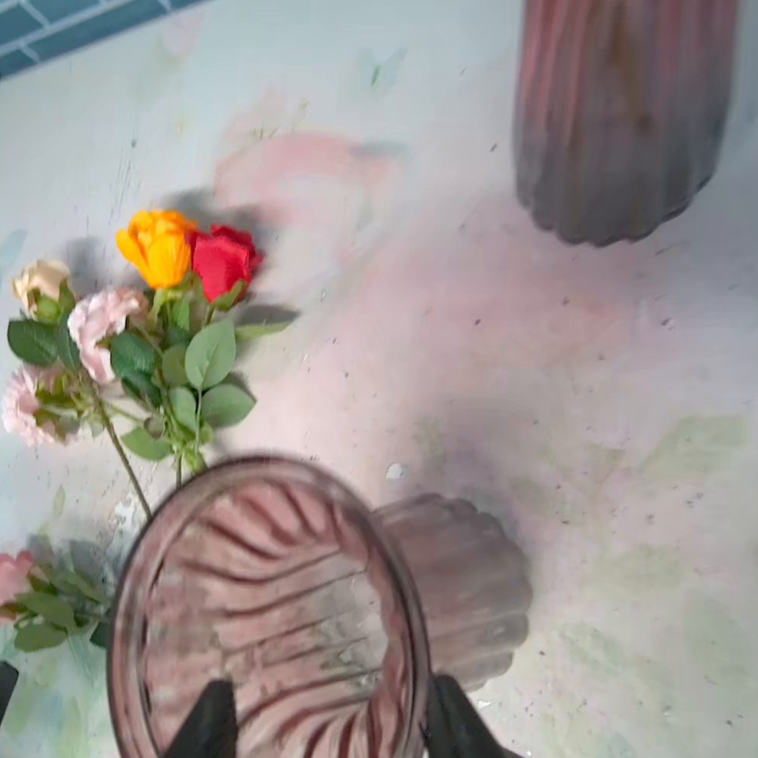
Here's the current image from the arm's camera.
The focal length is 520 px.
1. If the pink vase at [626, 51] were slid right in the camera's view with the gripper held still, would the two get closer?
no
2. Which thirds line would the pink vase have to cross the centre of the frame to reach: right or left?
left
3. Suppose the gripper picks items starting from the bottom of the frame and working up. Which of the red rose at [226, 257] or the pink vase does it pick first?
the red rose
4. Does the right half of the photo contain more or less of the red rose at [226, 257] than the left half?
less
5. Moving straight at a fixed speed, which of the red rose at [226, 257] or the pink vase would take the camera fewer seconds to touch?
the pink vase
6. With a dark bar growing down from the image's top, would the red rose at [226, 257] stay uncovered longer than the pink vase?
yes
